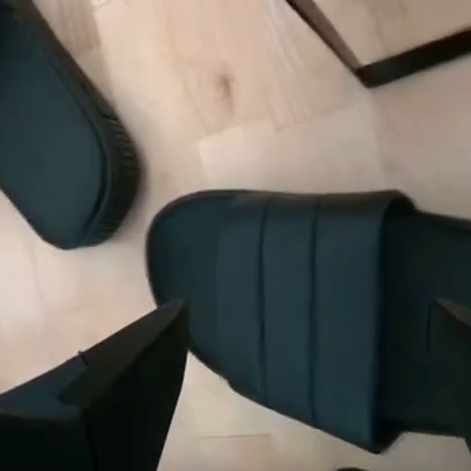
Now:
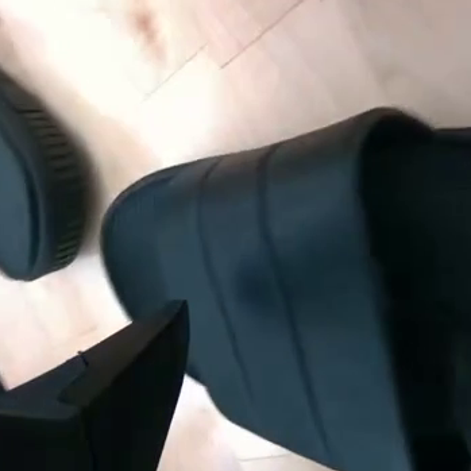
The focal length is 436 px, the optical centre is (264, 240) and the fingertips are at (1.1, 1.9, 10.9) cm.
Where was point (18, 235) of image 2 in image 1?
[73, 210]
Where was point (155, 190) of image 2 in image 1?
[214, 204]
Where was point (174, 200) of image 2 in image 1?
[241, 213]
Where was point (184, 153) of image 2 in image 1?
[230, 181]
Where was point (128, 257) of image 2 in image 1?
[172, 249]
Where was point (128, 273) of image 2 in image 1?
[166, 261]
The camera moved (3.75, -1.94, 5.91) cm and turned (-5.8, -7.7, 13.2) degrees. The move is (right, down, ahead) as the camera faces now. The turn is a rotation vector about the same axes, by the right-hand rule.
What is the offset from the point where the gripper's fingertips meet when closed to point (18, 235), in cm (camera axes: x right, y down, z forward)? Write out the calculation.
In image 1: (73, 210)
Lens distortion: small
Without the rotation = (73, 210) rotated by (5.8, 7.7, -13.2) degrees = (131, 204)
Parallax in x = 131 − 18 = 113 px
Pixels from centre = 131 − 264 = -133 px
Depth = (focal length × move right − pixels from centre × move ahead) / parallax = (436 × 3.75 − (-133) × 5.91) / 113 = (1635 − (-786.03)) / 113 = 2421.03 / 113 = 21.4 cm
Right of the camera ≈ -12.2 cm
Down from the camera ≈ -0.3 cm
From the fingertips = (right, down, depth) − fingertips = (-12.2, -0.3, 21.4) − (1.1, 1.9, 10.9) = (-13.3, -2.2, 10.5) cm
Between the fingers? no
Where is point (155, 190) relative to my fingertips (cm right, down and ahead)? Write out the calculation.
In image 1: (214, 204)
Lens distortion: small
Without the rotation = (214, 204) rotated by (5.8, 7.7, -13.2) degrees = (260, 166)
Parallax in x = 260 − 155 = 105 px
Pixels from centre = 260 − 264 = -4 px
Depth = (focal length × move right − pixels from centre × move ahead) / parallax = (436 × 3.75 − (-4) × 5.91) / 105 = (1635 − (-23.64)) / 105 = 1658.64 / 105 = 15.8 cm
Right of the camera = (x − centre x) × depth / focal length = (155 − 264) × 15.8 / 436 = -4.0 cm
Down from the camera = (y − centre y) × depth / focal length = (190 − 240) × 15.8 / 436 = -1.8 cm
From the fingertips = (right, down, depth) − fingertips = (-4.0, -1.8, 15.8) − (1.1, 1.9, 10.9) = (-5.1, -3.7, 4.9) cm
Between the fingers? no
